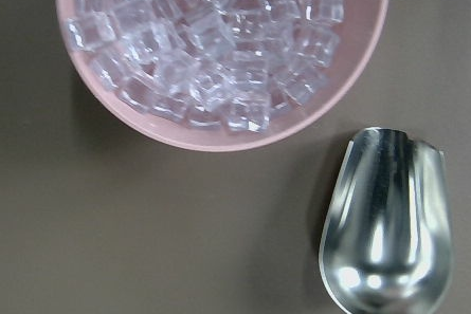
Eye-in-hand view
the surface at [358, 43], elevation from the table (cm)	7
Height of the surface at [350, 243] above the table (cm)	4
